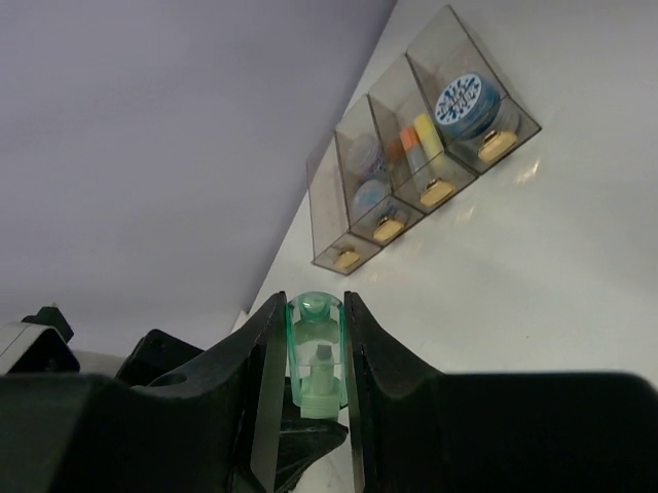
3D distance between the point at (227, 30) and the point at (266, 210) - 0.31 m
d_depth(the point at (266, 210), the point at (85, 233)) - 0.12 m
the point at (265, 81) observed depth - 0.71 m
nearer the camera, the point at (117, 283) or the point at (176, 362) - The point at (176, 362)
nearer of the point at (576, 449) and the point at (227, 30) - The point at (576, 449)
3D distance between the point at (176, 362) and the point at (117, 283) - 0.57 m
